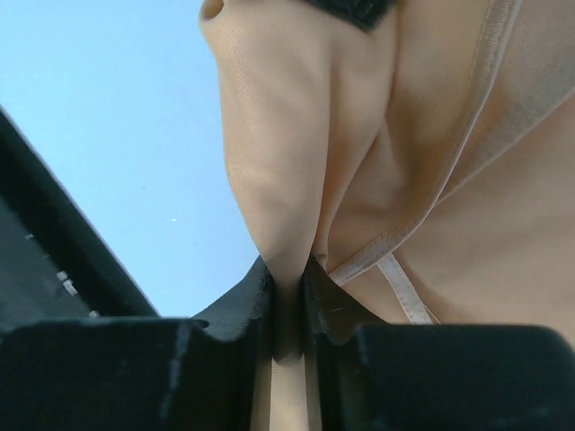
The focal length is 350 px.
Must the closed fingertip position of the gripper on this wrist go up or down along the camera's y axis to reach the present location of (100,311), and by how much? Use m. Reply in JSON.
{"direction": "down", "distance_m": 0.043}

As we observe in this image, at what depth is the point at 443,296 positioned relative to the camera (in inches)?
6.03

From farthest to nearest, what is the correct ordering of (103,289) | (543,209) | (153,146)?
(103,289), (153,146), (543,209)

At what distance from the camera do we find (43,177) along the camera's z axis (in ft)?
0.632

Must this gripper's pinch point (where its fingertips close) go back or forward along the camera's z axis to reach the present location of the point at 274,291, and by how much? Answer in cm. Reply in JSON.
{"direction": "back", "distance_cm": 3.2}

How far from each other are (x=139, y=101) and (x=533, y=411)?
0.173 metres

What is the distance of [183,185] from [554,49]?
155mm

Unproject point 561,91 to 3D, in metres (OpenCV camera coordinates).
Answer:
(0.093, -0.042, 0.118)

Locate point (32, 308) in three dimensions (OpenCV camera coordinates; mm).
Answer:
(-164, 60, 223)

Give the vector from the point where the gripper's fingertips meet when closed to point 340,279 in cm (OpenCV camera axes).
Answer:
(2.4, 1.2, 0.4)

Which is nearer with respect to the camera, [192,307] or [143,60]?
[143,60]

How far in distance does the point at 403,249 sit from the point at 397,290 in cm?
2.0

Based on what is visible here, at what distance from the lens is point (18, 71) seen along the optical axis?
17.1cm

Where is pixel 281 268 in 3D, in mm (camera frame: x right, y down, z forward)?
(-3, 18, 117)

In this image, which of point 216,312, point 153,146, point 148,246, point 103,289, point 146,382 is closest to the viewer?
point 146,382

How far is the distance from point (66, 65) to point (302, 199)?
0.135m

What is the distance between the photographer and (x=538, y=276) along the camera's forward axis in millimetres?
142

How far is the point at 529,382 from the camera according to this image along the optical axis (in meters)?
0.030

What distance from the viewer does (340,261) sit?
0.506 feet

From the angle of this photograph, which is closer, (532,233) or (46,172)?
(532,233)

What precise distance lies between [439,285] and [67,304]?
21.2 centimetres

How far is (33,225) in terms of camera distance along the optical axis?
0.204m

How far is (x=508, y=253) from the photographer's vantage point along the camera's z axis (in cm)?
14.2

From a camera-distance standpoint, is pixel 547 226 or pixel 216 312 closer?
pixel 216 312

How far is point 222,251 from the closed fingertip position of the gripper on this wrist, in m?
0.043

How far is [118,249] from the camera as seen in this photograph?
192mm
